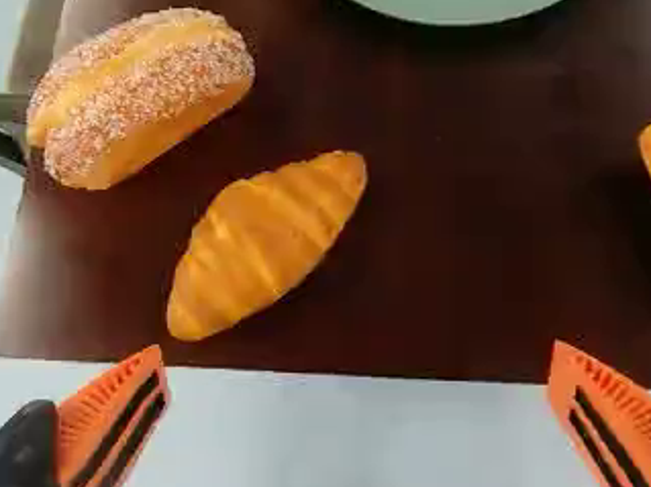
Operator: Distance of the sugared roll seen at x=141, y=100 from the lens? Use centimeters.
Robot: around 26.2 centimeters
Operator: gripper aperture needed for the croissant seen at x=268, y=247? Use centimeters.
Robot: around 6.5 centimeters
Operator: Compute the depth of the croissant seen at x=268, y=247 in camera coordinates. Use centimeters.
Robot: around 25.2 centimeters
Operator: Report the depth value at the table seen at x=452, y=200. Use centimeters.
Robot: around 30.1 centimeters
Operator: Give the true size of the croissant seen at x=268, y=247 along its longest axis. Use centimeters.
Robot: around 13.7 centimeters
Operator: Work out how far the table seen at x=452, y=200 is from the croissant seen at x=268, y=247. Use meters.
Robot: around 0.119 meters
